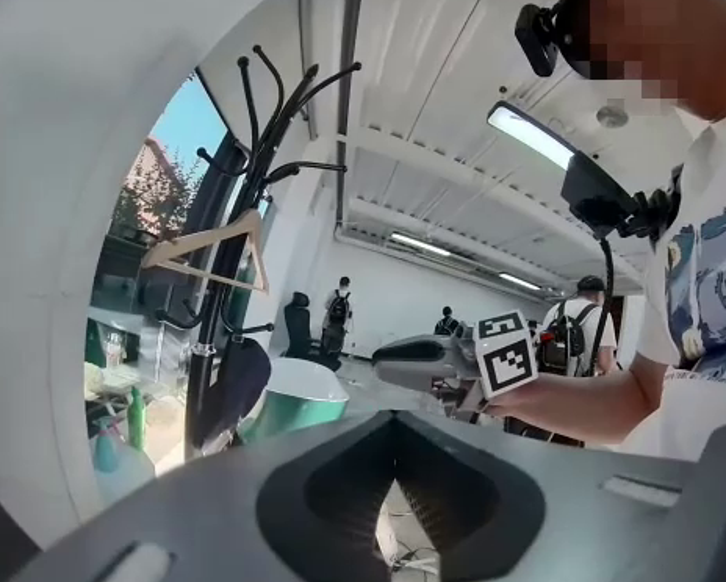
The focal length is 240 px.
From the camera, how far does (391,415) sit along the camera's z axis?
98 millimetres

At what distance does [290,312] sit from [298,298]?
20.9cm

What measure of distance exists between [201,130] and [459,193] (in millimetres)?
2644

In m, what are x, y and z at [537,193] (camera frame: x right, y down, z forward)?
(1.878, -1.106, 2.080)

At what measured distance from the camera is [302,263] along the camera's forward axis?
2.859m

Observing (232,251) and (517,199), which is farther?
(517,199)

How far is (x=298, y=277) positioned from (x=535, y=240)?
3.415 m

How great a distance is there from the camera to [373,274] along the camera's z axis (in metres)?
4.439

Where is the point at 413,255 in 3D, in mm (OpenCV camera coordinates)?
(966, -684, 4430)

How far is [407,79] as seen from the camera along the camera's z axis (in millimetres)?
1413

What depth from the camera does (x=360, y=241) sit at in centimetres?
442.7

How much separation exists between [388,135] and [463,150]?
0.754 m

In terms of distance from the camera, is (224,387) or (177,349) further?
(177,349)

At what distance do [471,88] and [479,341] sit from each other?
6.424 ft

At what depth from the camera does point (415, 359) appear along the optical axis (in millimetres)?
297

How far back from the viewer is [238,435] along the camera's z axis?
1249mm

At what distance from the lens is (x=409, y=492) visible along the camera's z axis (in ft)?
0.277

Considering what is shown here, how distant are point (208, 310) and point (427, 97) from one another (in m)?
2.058

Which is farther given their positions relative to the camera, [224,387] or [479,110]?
[479,110]

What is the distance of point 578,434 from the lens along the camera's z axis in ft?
0.631

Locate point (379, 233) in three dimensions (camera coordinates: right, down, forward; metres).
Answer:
(0.294, -1.067, 4.332)

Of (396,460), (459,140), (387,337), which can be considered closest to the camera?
(396,460)

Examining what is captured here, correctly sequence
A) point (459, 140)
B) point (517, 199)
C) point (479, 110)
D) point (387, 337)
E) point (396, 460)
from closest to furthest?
point (396, 460), point (479, 110), point (459, 140), point (517, 199), point (387, 337)
